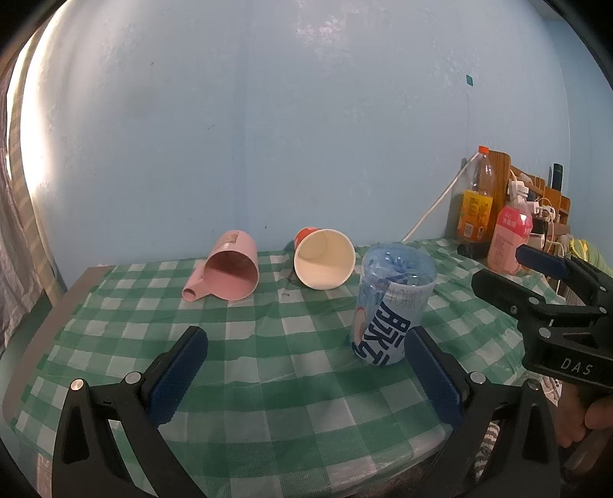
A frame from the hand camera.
When the handle at x=197, y=285 and the green checked tablecloth at x=268, y=345 are compared by distance to the camera, the closer is the green checked tablecloth.
The point at x=290, y=404 sits 6.8 in from the camera.
The camera depth at the point at x=468, y=336 is 9.4 in.
